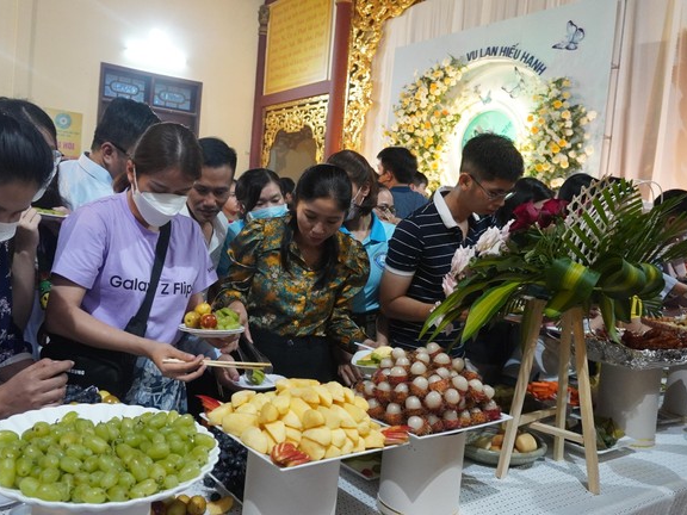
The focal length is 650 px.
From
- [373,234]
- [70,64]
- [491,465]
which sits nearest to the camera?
[491,465]

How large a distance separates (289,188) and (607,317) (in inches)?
134

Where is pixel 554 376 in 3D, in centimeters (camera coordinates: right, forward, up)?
(71, 225, -40)

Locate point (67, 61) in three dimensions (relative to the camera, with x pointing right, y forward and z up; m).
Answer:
(-3.21, 7.39, 2.29)

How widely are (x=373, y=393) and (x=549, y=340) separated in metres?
0.86

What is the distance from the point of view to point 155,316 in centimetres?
161

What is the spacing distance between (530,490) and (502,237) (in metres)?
0.55

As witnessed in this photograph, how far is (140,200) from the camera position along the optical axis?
5.17ft

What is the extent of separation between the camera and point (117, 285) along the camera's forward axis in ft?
5.09

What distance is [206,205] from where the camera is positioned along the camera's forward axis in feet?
7.38

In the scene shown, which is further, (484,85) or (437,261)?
(484,85)

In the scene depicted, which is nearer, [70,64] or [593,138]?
[593,138]

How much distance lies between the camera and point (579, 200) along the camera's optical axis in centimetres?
148

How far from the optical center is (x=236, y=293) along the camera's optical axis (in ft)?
6.64

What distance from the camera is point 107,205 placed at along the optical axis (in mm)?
1575

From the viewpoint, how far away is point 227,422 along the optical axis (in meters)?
1.06

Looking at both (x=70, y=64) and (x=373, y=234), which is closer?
(x=373, y=234)

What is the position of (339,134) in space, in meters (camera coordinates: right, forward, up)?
(-0.05, 7.30, 1.38)

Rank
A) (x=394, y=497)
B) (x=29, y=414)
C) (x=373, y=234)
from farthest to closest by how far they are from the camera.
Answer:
(x=373, y=234), (x=394, y=497), (x=29, y=414)

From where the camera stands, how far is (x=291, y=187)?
4.62 metres

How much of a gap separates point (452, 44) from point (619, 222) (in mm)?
5004

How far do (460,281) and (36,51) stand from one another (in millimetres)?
7208

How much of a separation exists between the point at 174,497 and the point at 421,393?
0.47 m
